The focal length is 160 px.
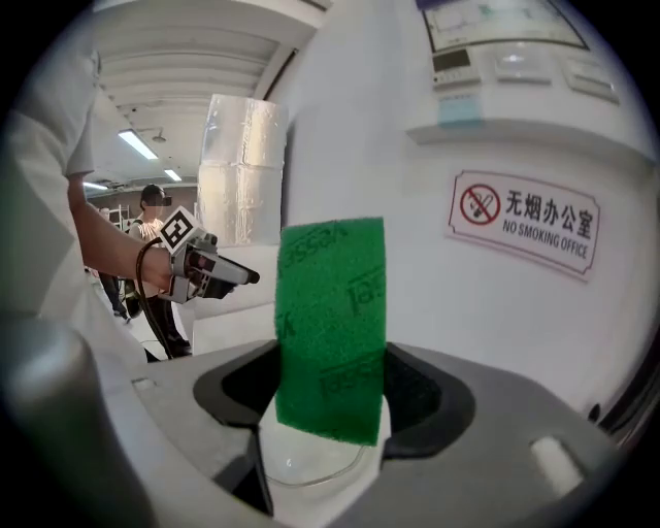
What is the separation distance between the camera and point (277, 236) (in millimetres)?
730

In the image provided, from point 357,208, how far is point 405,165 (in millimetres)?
163

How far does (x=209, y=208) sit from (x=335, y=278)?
0.691 meters

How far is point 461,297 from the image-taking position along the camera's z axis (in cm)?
22.4

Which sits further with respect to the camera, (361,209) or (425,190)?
(361,209)

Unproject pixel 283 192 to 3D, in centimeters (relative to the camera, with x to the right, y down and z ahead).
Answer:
(-25.5, -37.7, 74.9)

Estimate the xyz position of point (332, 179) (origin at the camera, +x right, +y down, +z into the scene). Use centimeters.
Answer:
(0.2, -27.2, 46.4)

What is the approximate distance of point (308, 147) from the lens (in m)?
0.542

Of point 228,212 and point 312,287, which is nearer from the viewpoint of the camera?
point 312,287

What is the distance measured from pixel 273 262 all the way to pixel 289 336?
2.030ft

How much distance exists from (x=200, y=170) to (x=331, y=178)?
0.528 m

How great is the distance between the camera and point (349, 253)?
102 millimetres

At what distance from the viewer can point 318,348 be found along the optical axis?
0.330 ft

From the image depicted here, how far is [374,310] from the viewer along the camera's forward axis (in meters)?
0.099

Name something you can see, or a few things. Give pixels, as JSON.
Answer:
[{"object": "red-bordered sign", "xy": [525, 223]}, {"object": "white wall", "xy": [495, 331]}]

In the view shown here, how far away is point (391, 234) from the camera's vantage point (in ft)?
1.093

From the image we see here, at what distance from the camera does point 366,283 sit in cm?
10.0

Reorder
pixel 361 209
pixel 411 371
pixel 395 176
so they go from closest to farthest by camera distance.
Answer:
pixel 411 371 → pixel 395 176 → pixel 361 209
